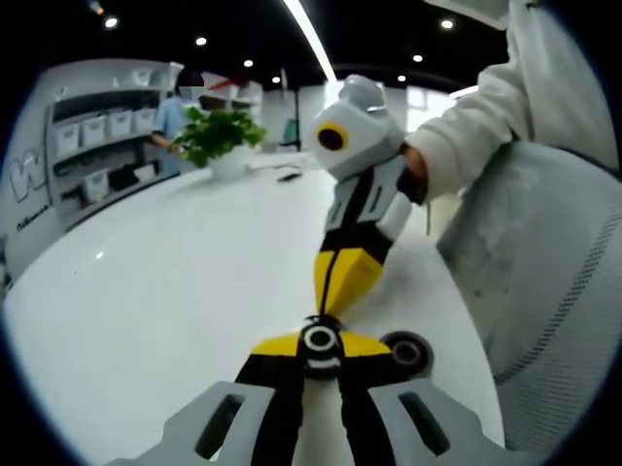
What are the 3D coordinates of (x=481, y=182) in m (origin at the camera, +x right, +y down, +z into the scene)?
(0.230, -0.078, 0.212)

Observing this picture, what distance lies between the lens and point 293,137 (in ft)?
6.173

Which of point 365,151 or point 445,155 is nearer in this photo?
point 365,151

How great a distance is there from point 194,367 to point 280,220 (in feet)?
0.862

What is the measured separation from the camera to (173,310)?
15.6 centimetres

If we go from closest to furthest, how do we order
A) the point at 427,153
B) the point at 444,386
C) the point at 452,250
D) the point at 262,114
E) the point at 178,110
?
the point at 444,386, the point at 427,153, the point at 452,250, the point at 178,110, the point at 262,114

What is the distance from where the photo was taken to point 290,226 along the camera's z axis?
0.321 meters

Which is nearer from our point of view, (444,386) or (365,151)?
(444,386)

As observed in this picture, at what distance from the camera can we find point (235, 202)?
44.9 cm

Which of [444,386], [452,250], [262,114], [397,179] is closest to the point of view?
[444,386]

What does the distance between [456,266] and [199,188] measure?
746mm

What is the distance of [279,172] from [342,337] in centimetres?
77.0

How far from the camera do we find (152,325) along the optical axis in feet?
0.440

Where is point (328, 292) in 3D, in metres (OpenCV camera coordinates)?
(0.009, 0.040, 0.146)

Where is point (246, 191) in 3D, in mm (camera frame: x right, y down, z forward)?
(-188, -125, 528)

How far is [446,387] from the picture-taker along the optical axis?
0.298ft

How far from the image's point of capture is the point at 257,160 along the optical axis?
4.032 feet

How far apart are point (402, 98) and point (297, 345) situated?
17.663ft

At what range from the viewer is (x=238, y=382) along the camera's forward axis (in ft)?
0.207

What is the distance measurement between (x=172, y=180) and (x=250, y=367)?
124.4 cm

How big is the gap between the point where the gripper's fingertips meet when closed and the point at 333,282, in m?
0.042

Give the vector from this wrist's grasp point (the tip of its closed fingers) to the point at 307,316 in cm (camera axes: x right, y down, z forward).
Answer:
(-1.1, 0.6, 4.7)

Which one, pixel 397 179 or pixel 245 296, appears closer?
pixel 397 179

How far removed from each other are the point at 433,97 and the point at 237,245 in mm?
5594

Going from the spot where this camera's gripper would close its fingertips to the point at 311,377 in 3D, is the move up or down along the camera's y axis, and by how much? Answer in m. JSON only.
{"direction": "down", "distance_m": 0.030}

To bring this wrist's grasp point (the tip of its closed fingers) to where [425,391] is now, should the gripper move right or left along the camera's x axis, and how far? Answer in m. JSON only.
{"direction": "right", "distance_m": 0.034}

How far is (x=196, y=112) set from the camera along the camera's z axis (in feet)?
1.876
